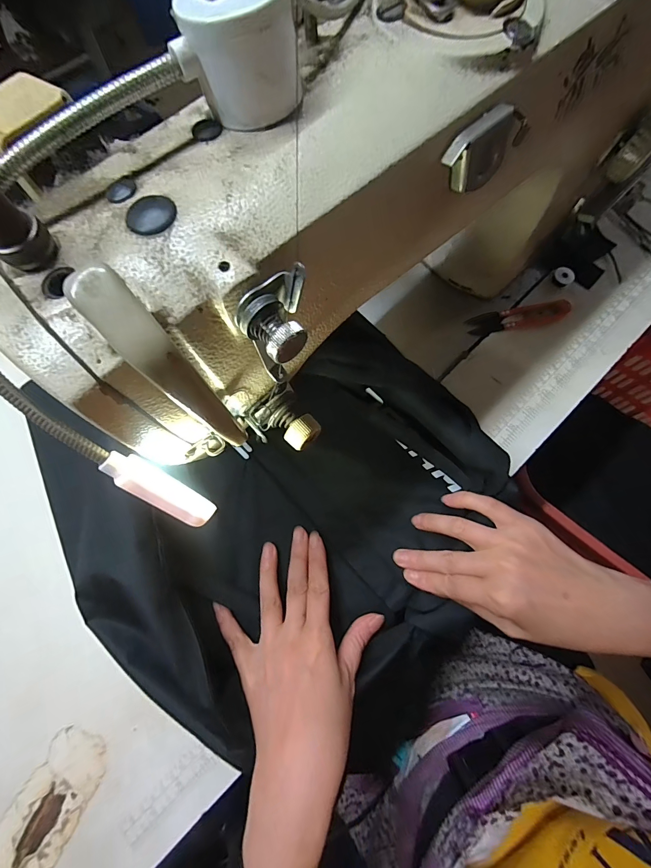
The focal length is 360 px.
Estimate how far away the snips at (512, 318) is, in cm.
36.9
